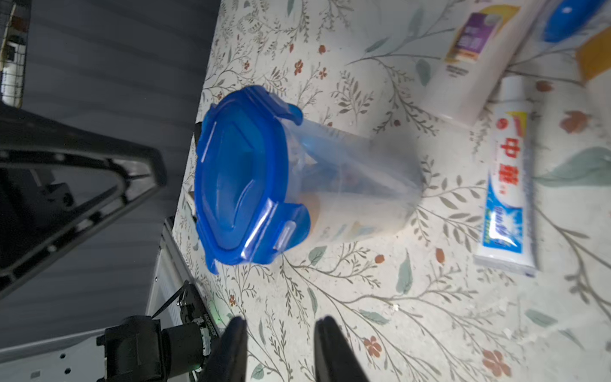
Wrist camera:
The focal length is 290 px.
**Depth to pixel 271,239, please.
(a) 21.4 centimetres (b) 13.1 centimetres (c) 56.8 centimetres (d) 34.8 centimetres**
b

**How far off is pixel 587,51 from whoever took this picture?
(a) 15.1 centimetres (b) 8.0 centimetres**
a

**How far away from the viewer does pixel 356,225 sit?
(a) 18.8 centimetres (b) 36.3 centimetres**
a

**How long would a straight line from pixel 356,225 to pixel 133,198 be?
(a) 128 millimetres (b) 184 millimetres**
a

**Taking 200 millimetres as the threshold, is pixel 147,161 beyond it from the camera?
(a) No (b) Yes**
a

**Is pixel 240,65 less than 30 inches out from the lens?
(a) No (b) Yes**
b

